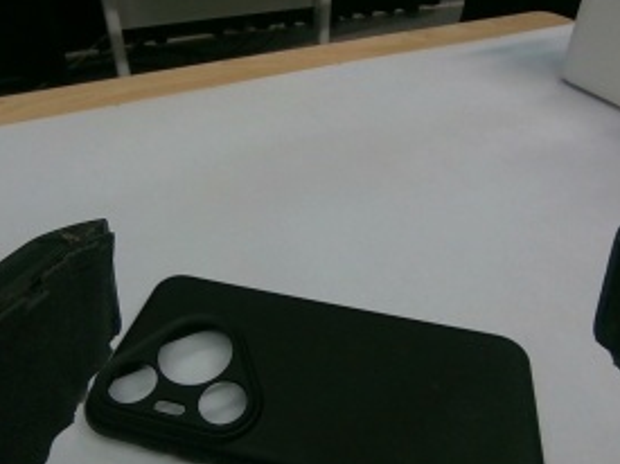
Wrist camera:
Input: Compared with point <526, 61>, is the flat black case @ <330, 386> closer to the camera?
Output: yes
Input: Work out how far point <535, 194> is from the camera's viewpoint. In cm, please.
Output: 30.6 cm
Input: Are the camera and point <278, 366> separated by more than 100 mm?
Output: yes
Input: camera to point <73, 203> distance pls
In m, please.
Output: 0.281 m
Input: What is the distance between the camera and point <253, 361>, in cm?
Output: 19.3 cm
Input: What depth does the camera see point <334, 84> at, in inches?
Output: 16.4 in
